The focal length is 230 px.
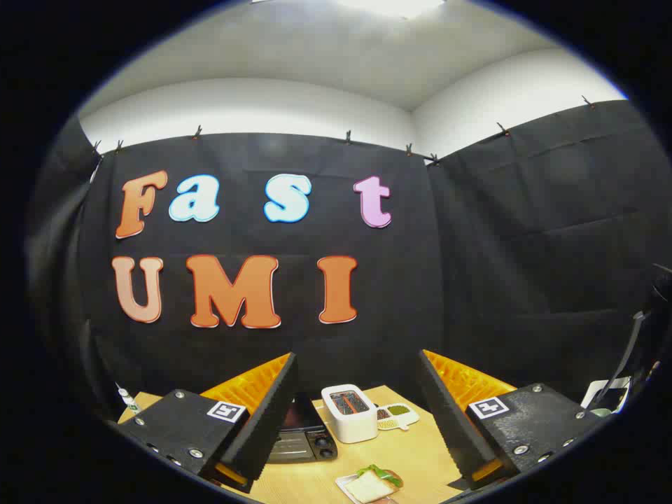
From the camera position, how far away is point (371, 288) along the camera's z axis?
2.961 feet

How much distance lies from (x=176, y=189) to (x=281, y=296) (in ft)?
2.120

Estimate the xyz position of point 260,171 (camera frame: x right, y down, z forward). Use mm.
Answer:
(-305, -370, 833)

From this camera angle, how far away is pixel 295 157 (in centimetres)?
88.9

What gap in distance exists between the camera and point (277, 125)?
110.2cm

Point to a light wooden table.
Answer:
[390, 458]

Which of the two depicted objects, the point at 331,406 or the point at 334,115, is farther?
the point at 334,115

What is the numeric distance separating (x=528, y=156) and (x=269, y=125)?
1.306 m

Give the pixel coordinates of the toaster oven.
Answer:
[302,438]

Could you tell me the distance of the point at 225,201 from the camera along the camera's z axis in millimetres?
773

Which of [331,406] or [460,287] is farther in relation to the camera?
[460,287]

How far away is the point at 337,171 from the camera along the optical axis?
0.940 meters

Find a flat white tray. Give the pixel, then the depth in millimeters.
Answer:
(398, 416), 507 millimeters

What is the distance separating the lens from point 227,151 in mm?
799

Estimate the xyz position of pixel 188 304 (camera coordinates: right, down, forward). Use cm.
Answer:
(-53.0, 20.6, 67.6)

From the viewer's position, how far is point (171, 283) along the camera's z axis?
668 millimetres

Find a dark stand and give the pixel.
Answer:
(636, 335)

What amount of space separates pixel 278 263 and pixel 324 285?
0.193 meters

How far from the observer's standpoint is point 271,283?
0.782m

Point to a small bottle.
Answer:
(127, 400)

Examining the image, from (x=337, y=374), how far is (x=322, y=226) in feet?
2.235

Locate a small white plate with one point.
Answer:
[343, 481]

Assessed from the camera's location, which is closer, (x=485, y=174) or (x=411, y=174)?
(x=485, y=174)
